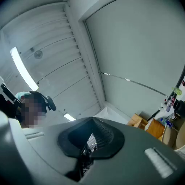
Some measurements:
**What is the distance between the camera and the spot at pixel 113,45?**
about 90.9 cm

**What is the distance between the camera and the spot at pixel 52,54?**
about 110.6 cm

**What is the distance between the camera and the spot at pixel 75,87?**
about 195.5 cm

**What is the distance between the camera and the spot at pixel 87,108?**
about 283.9 cm

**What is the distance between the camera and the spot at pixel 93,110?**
about 319.9 cm

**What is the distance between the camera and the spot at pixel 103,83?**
about 221.1 cm

